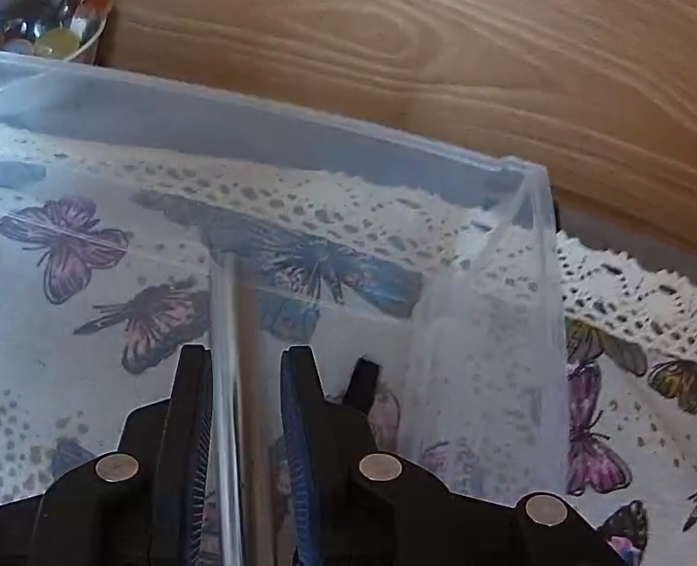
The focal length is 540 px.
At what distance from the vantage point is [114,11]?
0.800 ft

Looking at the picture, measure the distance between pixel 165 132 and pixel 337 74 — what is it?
11.1cm

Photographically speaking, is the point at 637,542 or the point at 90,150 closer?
the point at 637,542

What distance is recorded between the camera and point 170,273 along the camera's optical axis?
7.66 inches

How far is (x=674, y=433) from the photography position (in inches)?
7.83

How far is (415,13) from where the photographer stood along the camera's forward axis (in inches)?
8.97

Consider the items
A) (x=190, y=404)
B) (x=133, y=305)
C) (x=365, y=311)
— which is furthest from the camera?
(x=365, y=311)

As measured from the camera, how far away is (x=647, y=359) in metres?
0.215

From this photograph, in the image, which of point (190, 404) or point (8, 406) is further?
point (8, 406)

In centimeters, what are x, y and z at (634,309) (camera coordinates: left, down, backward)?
(-13.1, 1.4, -22.2)

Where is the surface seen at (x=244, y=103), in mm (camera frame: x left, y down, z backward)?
(30, -52, -151)

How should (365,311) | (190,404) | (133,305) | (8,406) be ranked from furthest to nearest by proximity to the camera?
(365,311), (133,305), (8,406), (190,404)

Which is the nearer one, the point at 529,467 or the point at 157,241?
the point at 529,467

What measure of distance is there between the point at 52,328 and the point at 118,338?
0.025 m

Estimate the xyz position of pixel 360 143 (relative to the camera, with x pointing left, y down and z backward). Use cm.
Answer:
(-0.4, -4.1, -15.9)

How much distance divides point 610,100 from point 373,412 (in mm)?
191

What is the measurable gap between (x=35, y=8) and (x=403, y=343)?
22.0 centimetres

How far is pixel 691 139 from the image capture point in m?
0.242

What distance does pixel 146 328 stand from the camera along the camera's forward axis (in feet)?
0.590

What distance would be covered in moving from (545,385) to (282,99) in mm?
215

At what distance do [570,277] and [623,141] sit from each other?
9.2 centimetres

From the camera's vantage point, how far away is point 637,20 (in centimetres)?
20.4

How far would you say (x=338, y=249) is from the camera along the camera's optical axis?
0.216m
